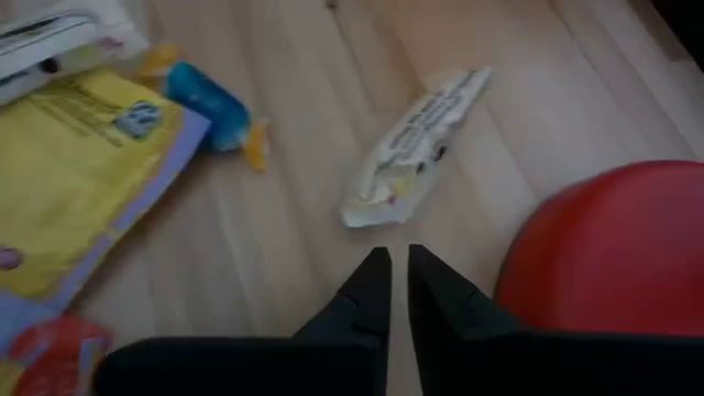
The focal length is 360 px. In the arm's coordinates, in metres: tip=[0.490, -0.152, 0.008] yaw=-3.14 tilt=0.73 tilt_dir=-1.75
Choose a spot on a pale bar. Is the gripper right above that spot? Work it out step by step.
Pale bar: pixel (416, 143)
Going straight down, the gripper lands at: (380, 267)
Error right in the image ≈ 0.012 m
Error up in the image ≈ 0.043 m
Image right, in the arm's axes = (cos(yaw), sin(yaw)) = (cos(-3.14), sin(-3.14)) = (-1.000, -0.002)
Image up, in the arm's axes = (-sin(yaw), cos(yaw)) = (0.002, -1.000)
Move = error right · image right + error up · image up = 0.012 · (-1.000, -0.002) + 0.043 · (0.002, -1.000) = (-0.012, -0.043) m
Target = tip + move = (0.490, -0.152) + (-0.012, -0.043) = (0.478, -0.195) m
Length of the move = √((-0.012)² + (-0.043)²) = 0.045 m
Lined up (within 0.02 m)? 0.045 ≥ 0.02, so no
